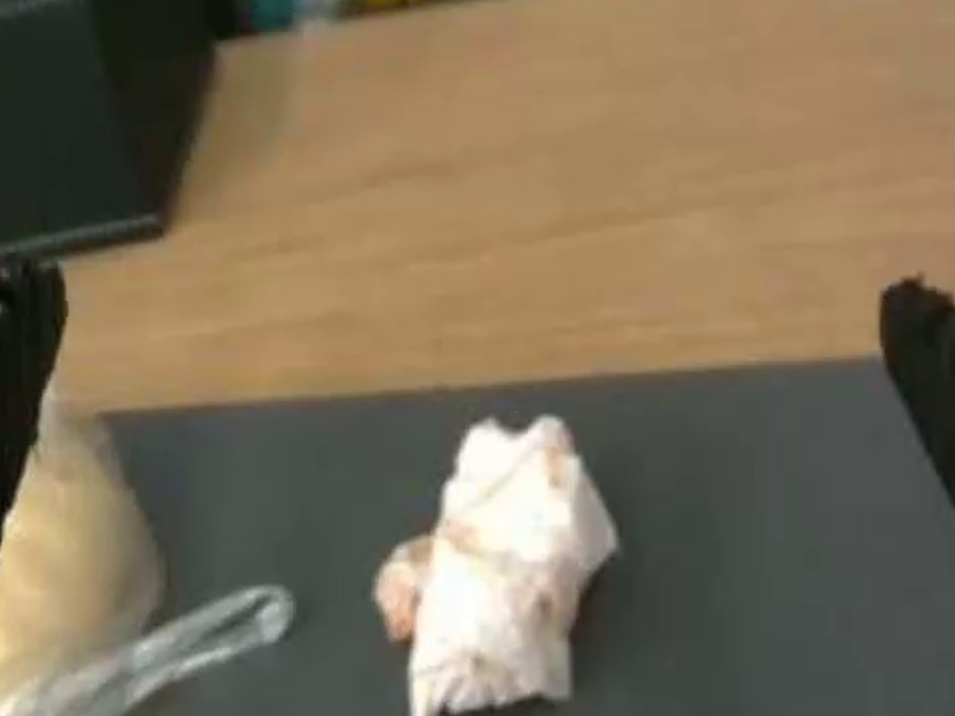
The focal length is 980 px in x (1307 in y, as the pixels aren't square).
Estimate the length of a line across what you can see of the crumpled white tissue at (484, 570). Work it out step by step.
True size ≈ 6.5 cm
Opposite edges: (376, 596), (618, 538)
Size in pixels = sqrt((618 - 376)^2 + (596 - 538)^2) = 249 px
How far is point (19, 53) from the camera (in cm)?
37.2
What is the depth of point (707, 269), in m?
0.327
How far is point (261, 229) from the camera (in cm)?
39.8
